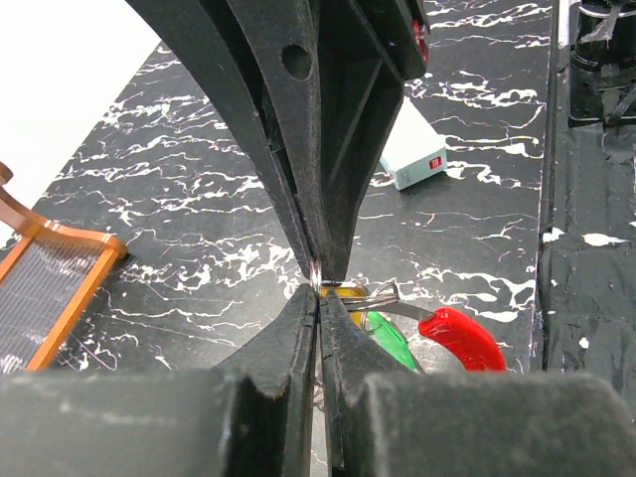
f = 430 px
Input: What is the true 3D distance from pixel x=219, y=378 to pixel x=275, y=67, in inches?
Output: 3.8 inches
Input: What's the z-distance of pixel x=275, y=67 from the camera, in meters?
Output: 0.112 meters
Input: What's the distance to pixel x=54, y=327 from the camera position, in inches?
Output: 18.0 inches
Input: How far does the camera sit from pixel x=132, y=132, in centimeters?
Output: 69.0 centimeters
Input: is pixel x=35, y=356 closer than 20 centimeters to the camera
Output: No
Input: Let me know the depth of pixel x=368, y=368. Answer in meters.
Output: 0.079 meters
